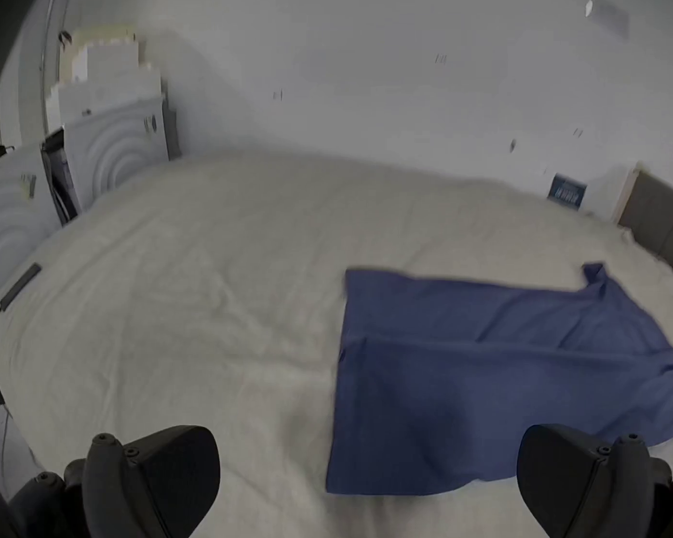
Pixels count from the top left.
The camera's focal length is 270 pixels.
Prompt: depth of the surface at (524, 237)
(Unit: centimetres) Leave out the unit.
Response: 54.1

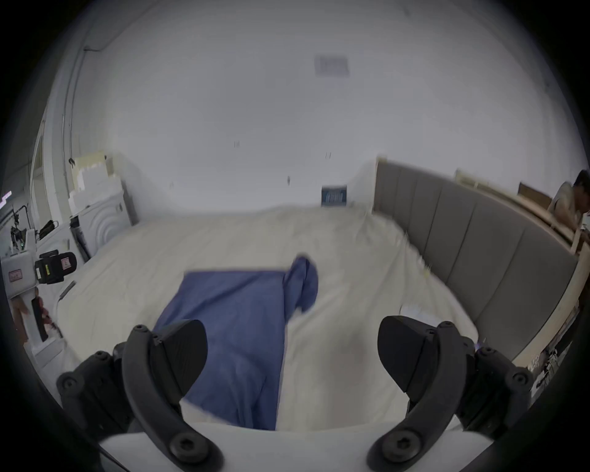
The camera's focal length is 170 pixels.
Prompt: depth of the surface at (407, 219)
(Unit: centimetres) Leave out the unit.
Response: 64.5

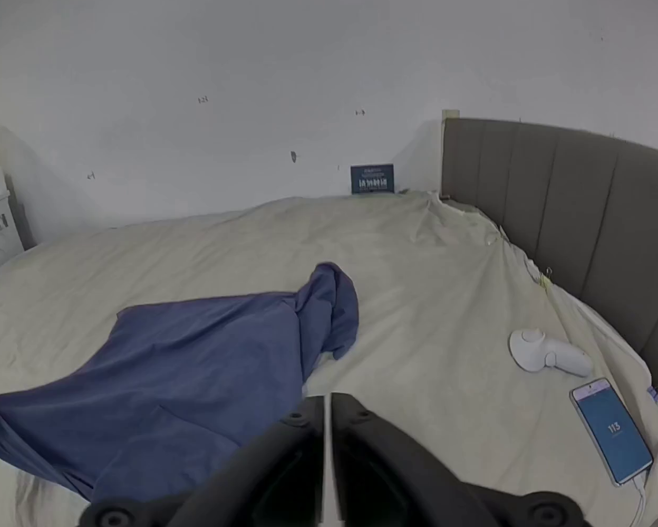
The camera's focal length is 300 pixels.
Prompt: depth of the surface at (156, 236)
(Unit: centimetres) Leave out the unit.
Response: 93.7

